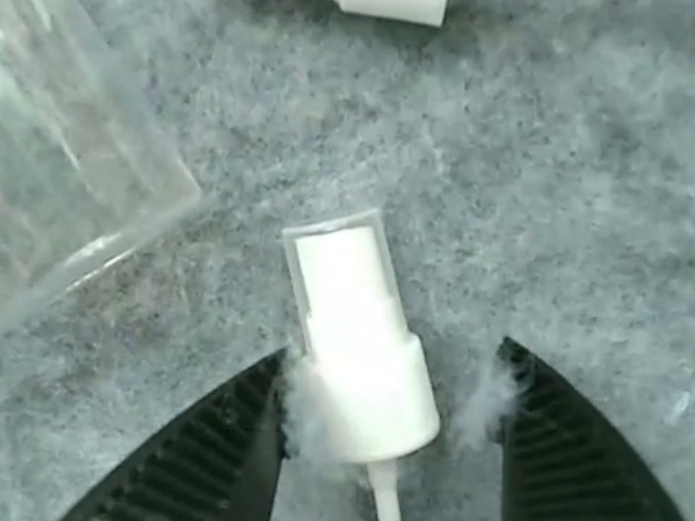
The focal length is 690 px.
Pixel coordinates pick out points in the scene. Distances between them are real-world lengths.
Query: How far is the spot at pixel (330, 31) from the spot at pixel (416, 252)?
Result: Somewhere around 4.3 centimeters.
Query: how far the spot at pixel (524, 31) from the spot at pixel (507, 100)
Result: About 1.2 centimeters.
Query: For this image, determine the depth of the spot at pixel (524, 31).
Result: It's 12.2 centimeters away.
